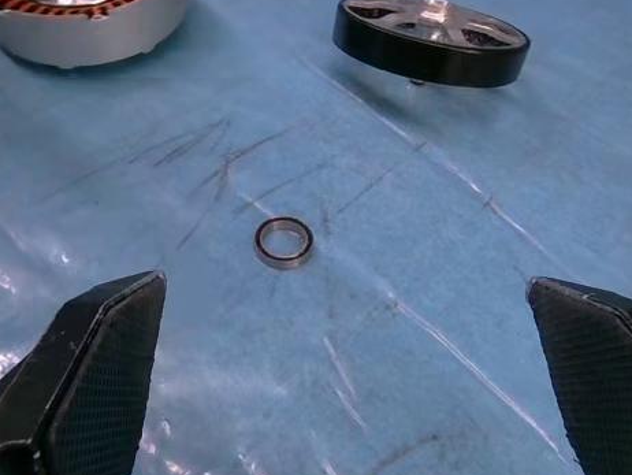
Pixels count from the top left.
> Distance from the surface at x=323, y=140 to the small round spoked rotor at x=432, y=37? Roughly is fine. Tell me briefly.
Roughly 59 millimeters in a straight line.
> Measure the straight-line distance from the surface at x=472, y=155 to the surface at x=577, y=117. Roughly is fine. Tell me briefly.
They're about 63 millimeters apart.
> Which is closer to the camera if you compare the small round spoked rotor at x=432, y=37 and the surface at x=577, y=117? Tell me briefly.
The small round spoked rotor at x=432, y=37 is in front.
